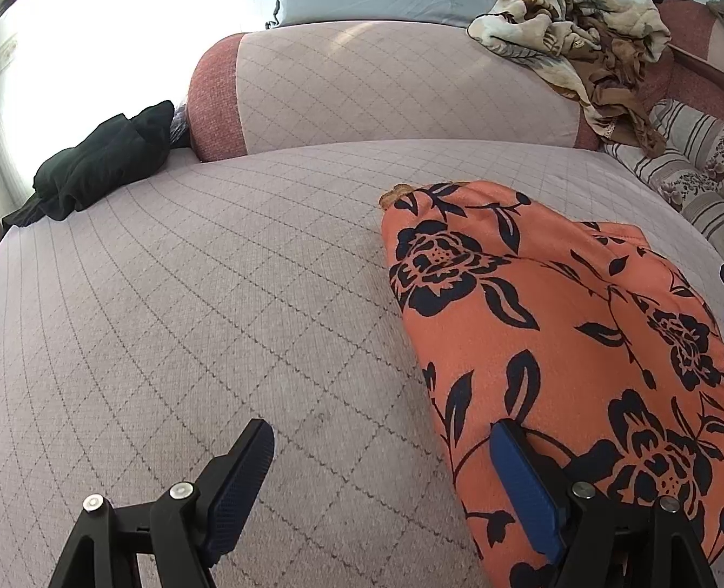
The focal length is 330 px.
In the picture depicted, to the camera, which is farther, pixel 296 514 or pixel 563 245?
pixel 563 245

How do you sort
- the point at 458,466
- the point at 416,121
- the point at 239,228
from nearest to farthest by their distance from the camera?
the point at 458,466, the point at 239,228, the point at 416,121

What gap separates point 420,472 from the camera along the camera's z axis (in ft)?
0.447

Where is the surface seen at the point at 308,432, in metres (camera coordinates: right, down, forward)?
(-0.027, 0.068, 0.153)

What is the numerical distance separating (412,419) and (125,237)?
347mm

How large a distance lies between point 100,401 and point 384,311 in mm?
201

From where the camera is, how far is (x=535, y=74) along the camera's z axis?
450mm

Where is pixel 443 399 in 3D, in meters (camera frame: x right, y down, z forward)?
(0.033, 0.043, 0.128)

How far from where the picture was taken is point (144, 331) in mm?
201

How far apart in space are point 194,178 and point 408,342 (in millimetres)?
386

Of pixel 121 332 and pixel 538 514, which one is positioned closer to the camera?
pixel 538 514

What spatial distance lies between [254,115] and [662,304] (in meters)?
0.538

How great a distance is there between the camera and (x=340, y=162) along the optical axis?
0.387m

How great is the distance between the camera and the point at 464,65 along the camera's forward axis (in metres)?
0.440

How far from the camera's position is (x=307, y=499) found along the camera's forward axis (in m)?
0.128

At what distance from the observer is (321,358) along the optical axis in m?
0.185

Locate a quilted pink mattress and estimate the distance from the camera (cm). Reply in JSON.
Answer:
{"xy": [190, 341], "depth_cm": 19.4}

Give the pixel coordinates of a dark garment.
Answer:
(105, 163)

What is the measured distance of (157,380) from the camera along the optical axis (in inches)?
6.80
